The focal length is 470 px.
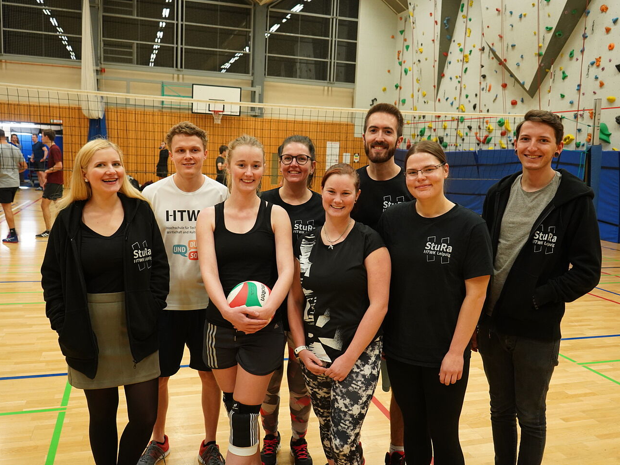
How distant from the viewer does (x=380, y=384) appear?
410 centimetres

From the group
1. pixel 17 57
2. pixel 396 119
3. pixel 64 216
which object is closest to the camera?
pixel 64 216

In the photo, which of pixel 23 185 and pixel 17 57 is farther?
pixel 23 185

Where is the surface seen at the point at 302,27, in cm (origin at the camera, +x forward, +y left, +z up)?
(1626, 27, 706)

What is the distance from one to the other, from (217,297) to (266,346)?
32cm

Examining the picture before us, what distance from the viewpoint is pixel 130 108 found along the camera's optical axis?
15225 mm

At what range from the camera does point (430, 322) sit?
202 centimetres

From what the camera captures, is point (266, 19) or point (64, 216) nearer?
point (64, 216)

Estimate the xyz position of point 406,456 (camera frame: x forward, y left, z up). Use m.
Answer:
(2.22, -0.45, -1.05)

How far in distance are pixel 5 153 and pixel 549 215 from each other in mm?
9313

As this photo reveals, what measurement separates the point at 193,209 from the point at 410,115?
13.2 metres

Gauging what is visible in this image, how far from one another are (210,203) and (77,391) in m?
1.97

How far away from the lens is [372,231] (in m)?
2.16

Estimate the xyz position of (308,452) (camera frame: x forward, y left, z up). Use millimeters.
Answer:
(2820, 9, -1313)

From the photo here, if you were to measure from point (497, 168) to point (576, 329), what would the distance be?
6479 millimetres

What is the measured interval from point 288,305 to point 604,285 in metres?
6.12

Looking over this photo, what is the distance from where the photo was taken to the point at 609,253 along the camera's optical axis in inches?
338

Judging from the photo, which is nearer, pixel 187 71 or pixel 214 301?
pixel 214 301

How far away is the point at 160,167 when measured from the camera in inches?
436

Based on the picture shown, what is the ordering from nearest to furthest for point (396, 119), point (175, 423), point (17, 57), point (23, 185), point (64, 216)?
1. point (64, 216)
2. point (396, 119)
3. point (175, 423)
4. point (17, 57)
5. point (23, 185)

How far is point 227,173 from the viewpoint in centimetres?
245

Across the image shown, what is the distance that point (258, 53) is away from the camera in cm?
1579

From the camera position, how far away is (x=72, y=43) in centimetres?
1472
